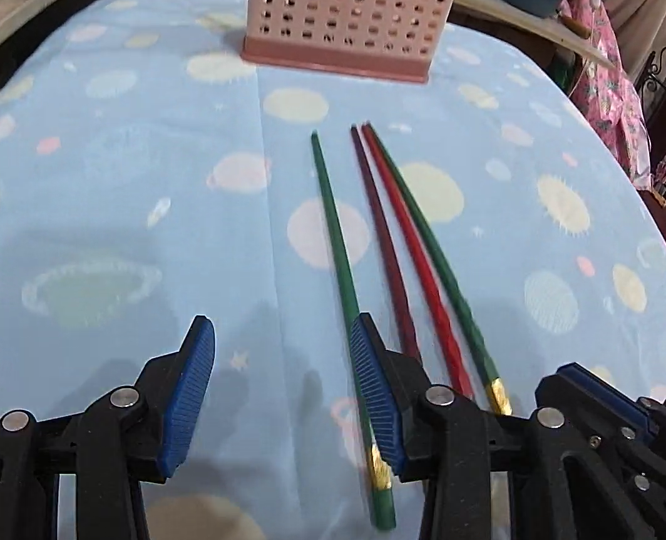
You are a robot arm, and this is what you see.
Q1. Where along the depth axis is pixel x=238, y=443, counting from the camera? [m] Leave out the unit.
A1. 0.15

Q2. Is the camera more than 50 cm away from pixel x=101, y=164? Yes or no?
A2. no

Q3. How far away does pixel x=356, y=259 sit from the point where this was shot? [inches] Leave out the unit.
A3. 8

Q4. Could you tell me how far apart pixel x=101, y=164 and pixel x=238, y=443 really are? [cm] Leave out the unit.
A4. 18

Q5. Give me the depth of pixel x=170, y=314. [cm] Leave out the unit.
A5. 17

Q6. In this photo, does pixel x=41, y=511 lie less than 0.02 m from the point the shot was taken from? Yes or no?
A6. no

